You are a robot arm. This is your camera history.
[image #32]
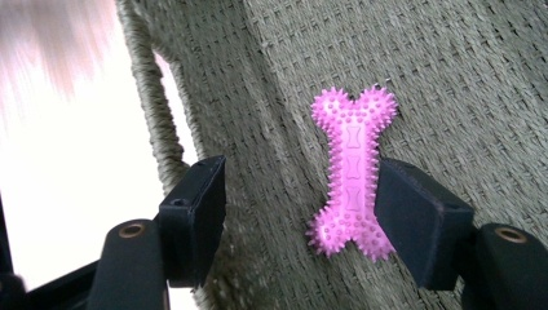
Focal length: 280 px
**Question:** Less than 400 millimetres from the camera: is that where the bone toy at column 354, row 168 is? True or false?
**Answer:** true

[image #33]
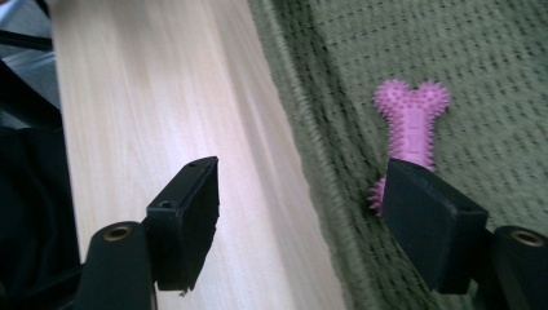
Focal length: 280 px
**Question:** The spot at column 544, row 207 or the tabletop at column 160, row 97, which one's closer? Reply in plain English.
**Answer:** That's the spot at column 544, row 207.

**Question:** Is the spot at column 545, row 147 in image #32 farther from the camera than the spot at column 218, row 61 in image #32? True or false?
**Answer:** false

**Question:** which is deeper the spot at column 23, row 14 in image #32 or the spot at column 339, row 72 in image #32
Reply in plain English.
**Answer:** The spot at column 23, row 14 in image #32, it's more distant.

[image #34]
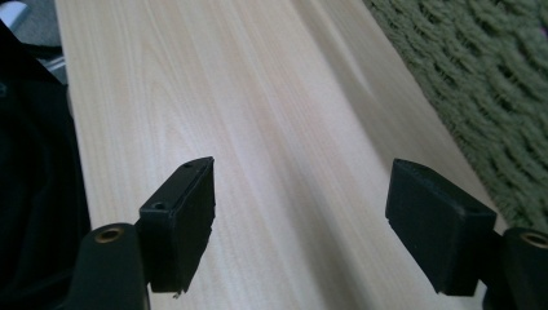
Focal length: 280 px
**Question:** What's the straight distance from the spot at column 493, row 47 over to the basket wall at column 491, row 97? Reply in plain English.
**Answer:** About 22 millimetres, straight-line.

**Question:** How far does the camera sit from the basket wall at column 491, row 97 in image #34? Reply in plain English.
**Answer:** It's 122 millimetres away.

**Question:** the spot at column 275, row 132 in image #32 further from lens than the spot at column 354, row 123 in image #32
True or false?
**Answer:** true

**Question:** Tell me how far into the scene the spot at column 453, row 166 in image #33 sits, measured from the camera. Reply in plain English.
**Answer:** Looks like 235 millimetres.

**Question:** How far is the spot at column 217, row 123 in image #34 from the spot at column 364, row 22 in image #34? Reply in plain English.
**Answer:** Just about 123 millimetres.

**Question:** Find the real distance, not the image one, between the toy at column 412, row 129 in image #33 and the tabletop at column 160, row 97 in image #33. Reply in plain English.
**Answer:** 248 millimetres

